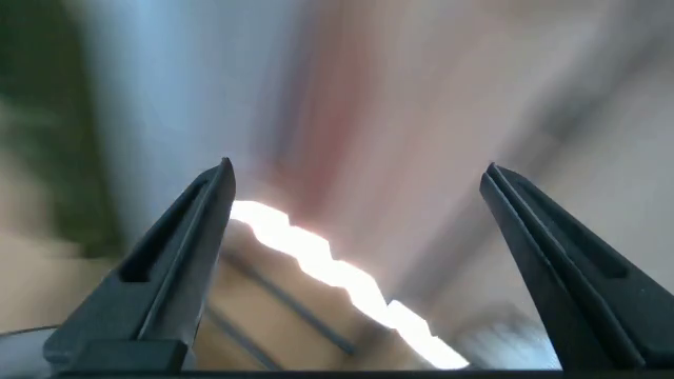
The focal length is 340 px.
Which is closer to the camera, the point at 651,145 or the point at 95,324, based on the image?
the point at 95,324

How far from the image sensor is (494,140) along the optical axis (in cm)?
56.2

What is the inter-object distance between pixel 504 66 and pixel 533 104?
0.240ft

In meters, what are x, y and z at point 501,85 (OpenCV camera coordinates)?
(0.250, -0.154, 0.506)

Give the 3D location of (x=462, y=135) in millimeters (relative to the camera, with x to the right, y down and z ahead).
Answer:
(218, -91, 579)

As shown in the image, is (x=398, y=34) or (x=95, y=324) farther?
(x=398, y=34)

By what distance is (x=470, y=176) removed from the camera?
621 mm

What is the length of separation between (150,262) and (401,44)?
1.721 ft

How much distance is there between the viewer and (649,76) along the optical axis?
17.09 inches

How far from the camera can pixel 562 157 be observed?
538 millimetres

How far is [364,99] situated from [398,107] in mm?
63

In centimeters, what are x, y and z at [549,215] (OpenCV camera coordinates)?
(6.9, 0.8, 10.9)

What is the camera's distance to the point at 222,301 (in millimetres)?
850

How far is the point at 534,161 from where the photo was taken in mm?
560

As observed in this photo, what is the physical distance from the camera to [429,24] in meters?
0.497

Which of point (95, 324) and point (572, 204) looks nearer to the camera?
point (95, 324)

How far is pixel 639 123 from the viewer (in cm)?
47.0

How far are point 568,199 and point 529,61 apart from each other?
25.3 cm

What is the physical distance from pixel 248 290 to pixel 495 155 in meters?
0.643

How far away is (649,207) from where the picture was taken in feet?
1.747

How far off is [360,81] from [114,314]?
57.4 cm
